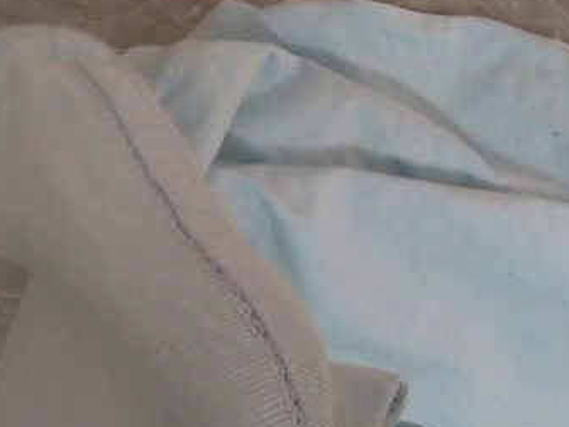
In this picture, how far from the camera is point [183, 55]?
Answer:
250 millimeters
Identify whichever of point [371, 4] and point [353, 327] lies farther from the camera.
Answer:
point [371, 4]
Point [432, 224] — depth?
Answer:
276 millimeters
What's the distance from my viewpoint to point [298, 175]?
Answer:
259 millimeters
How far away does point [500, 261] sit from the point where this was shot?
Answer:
288 millimeters
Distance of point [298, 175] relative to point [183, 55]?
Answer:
62 millimeters
